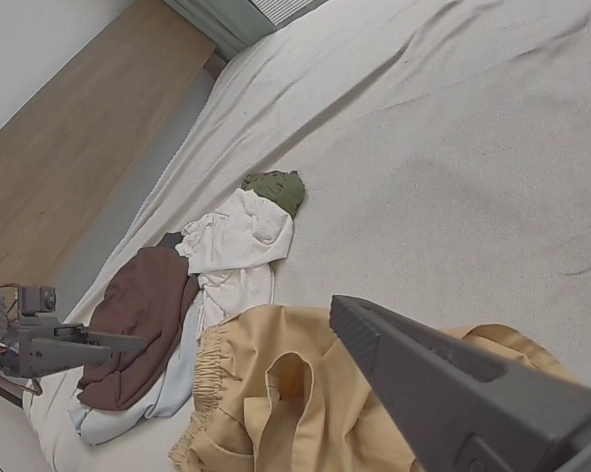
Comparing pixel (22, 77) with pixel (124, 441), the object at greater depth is pixel (22, 77).
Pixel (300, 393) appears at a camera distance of 34.0 cm.
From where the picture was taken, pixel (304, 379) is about 32.3 cm away.
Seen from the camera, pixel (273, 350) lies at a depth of 39.4 cm.
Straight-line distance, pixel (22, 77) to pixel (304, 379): 114.1 cm.
